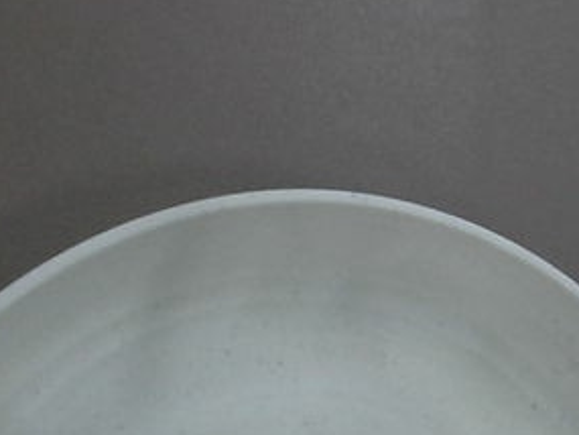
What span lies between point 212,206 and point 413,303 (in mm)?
52

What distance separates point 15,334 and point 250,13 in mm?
104

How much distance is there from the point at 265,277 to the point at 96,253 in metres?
0.036

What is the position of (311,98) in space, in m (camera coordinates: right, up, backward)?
(0.006, 0.029, -0.235)

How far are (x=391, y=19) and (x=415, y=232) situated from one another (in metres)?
0.075

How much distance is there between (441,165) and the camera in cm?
24.1

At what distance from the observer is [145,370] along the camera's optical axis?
0.190m

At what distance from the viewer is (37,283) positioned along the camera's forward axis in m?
0.172

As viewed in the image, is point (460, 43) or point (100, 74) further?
point (460, 43)

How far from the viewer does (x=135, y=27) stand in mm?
227

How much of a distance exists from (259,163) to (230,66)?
0.025m

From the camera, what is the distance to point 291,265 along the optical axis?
0.195m

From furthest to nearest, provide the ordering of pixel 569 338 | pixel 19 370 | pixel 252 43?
pixel 252 43 → pixel 569 338 → pixel 19 370

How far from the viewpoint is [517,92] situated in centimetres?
25.4

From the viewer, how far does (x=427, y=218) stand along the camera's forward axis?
196 millimetres

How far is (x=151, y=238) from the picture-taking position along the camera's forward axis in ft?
0.593

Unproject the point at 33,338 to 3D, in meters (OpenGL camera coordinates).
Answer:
(-0.046, -0.022, -0.175)

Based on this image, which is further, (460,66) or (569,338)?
(460,66)

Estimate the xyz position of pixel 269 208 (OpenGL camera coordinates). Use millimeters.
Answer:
(-4, 2, -187)

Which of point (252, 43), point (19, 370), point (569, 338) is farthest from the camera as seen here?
point (252, 43)

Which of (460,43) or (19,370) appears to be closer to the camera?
(19,370)

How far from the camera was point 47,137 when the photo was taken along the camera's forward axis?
0.214 m

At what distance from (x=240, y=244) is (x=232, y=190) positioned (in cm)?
3.5
